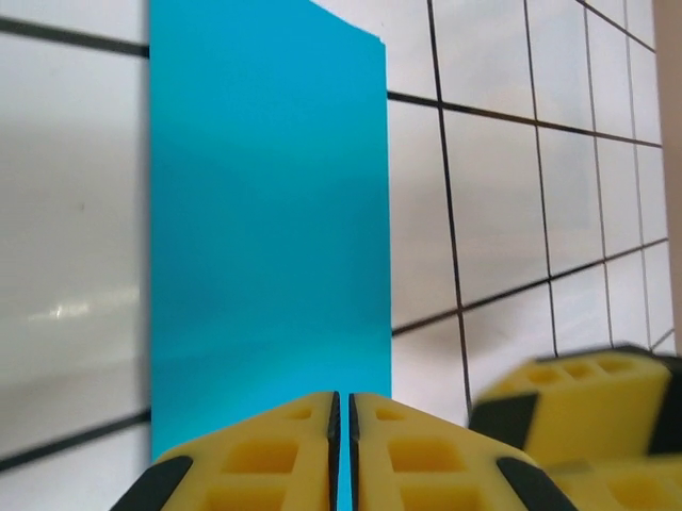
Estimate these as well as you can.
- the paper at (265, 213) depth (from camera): 14.0 cm
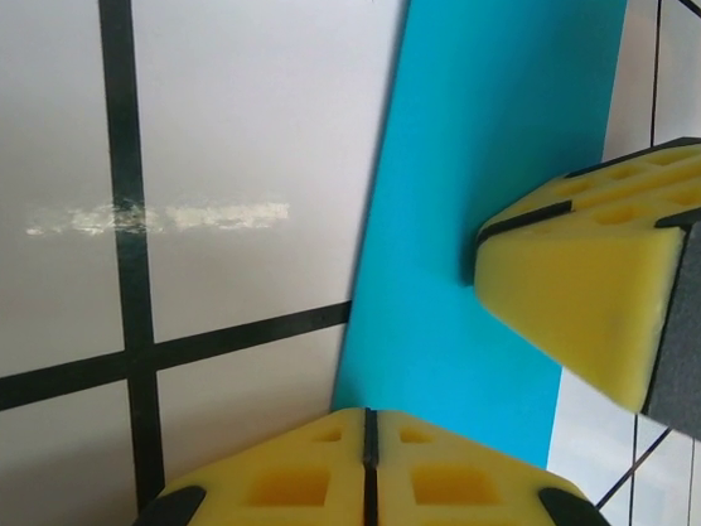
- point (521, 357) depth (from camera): 13.3 cm
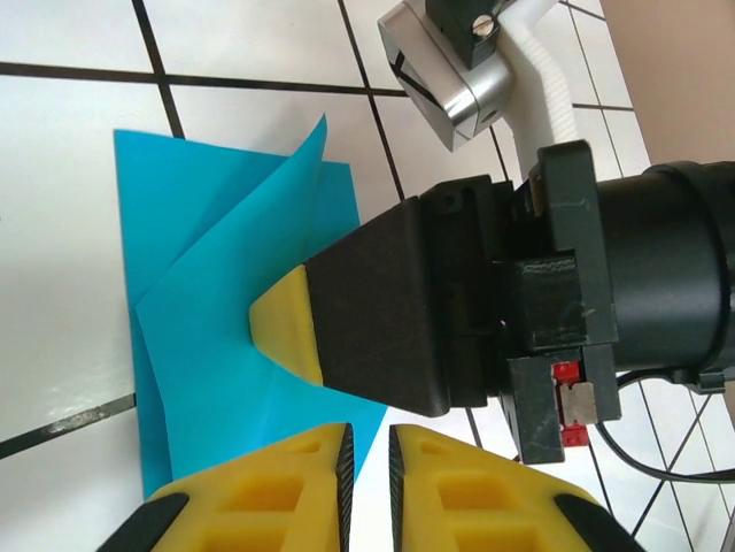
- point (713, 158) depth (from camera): 49.1 cm
